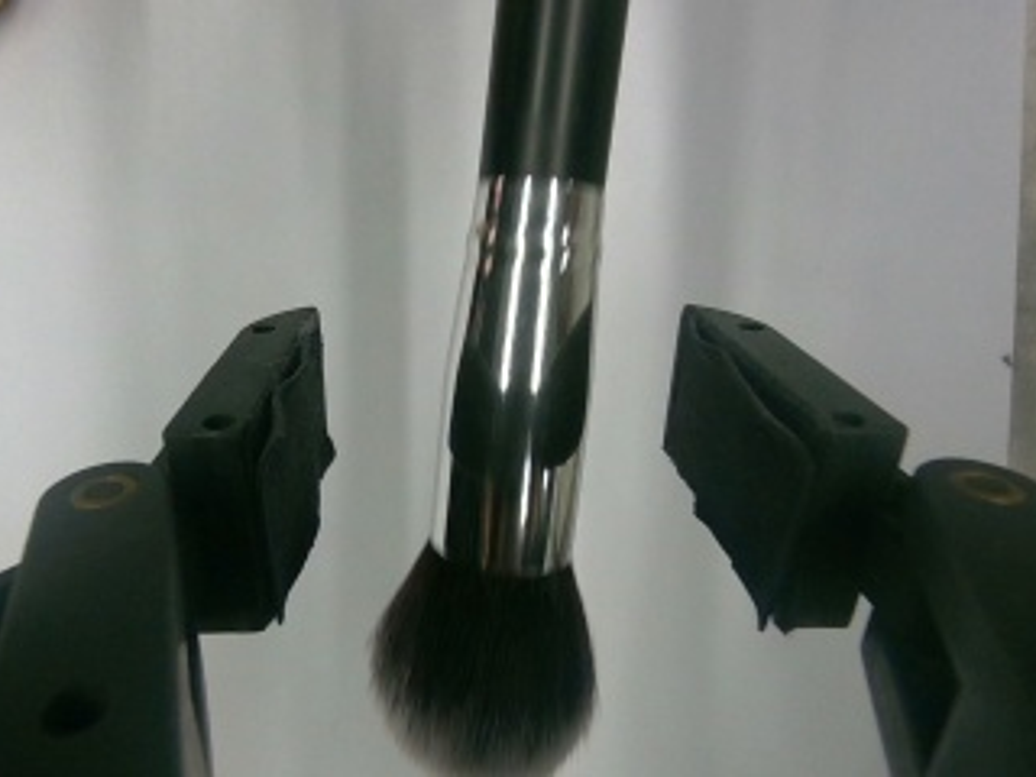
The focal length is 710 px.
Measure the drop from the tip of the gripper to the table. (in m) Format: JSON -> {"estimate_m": 0.09}
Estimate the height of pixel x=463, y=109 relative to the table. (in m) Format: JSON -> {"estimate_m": 0.00}
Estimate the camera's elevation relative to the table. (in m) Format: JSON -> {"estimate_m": 0.21}
